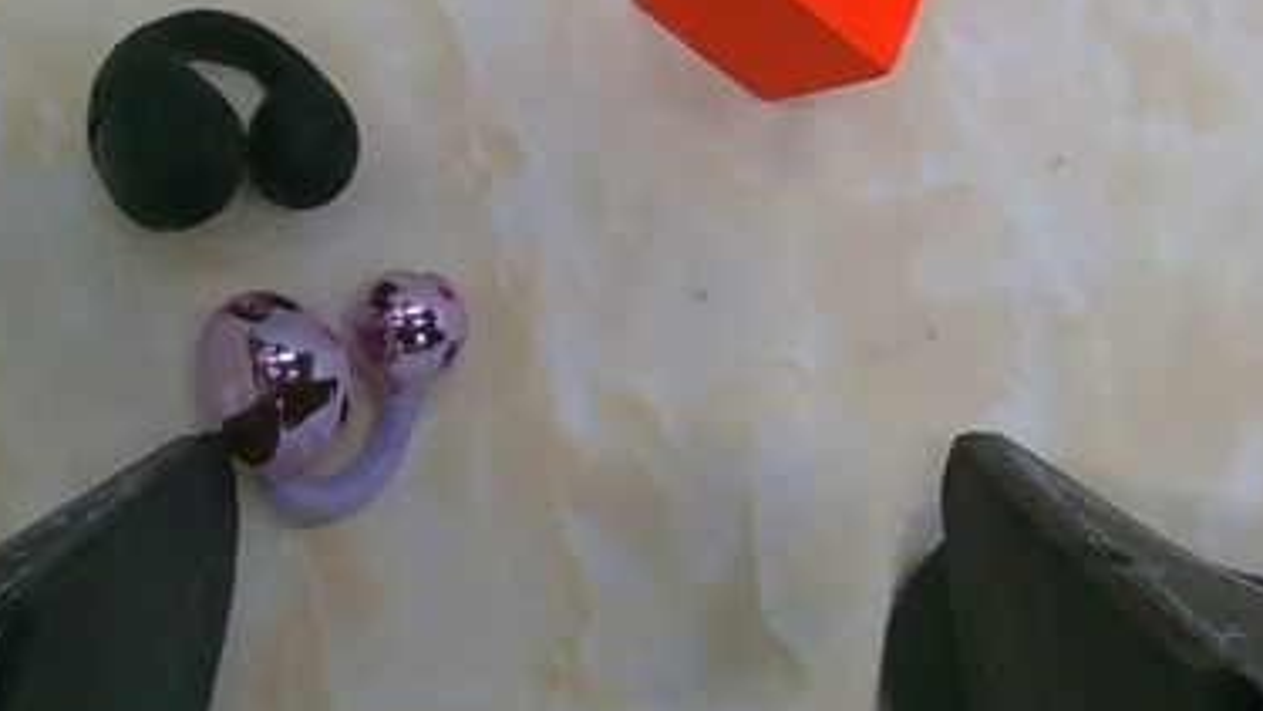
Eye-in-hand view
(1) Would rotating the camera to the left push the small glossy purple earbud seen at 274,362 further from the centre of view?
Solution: No
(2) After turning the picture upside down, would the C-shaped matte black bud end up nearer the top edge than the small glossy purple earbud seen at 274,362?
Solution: No
